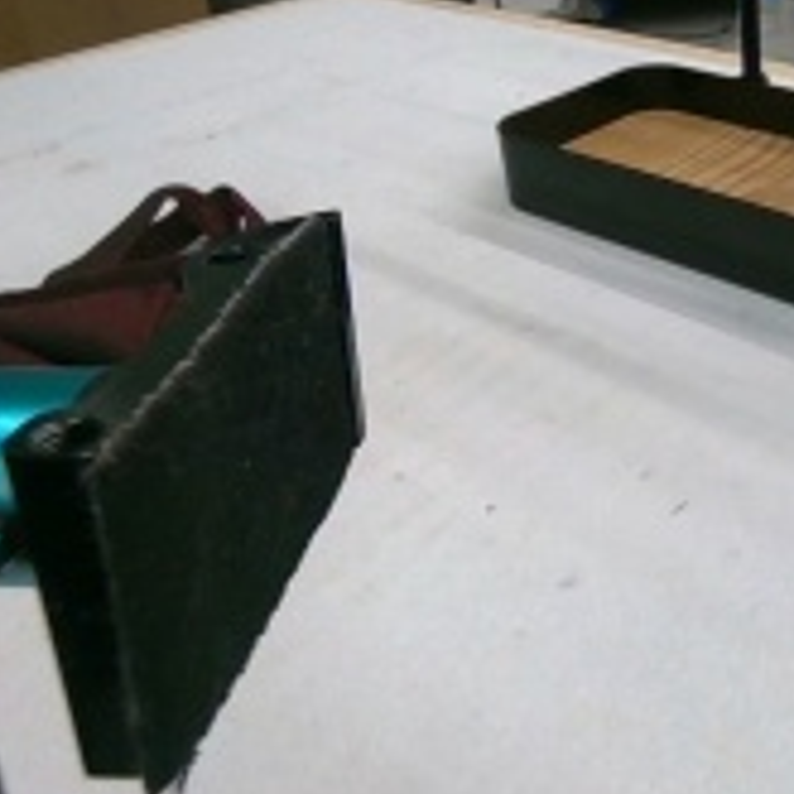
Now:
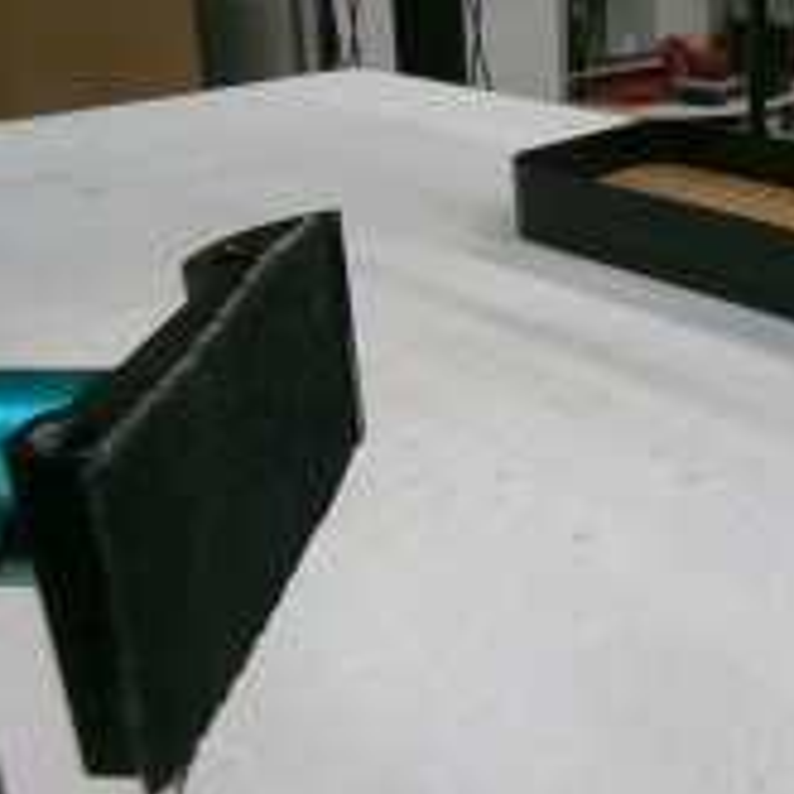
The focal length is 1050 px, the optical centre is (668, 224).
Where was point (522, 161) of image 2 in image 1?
[508, 130]
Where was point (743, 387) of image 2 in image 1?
[735, 389]
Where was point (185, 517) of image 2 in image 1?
on the gripper
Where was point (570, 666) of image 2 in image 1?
[555, 742]
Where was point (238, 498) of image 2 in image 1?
on the gripper
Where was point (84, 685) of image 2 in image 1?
on the gripper
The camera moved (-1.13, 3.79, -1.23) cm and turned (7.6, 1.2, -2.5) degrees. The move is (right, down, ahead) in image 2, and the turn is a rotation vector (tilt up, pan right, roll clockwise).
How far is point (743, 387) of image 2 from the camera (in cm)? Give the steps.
In image 1: (735, 389)
Lens distortion: small
Without the rotation = (735, 389) rotated by (-7.6, -1.2, 2.5) degrees = (704, 538)
Shift in y = 538 - 387 = 151 px
Pixels from centre = 538 - 224 = 314 px
Depth = (focal length * move down - pixels from centre * move ahead) / shift = (1050 * 3.79 - 314 * (-1.23)) / 151 = (3979.5 - (-386.22)) / 151 = 4365.72 / 151 = 28.9 cm
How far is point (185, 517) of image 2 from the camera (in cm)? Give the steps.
In image 1: it moves with the camera, so can't triangulate
Estimated depth ~ 6.8 cm
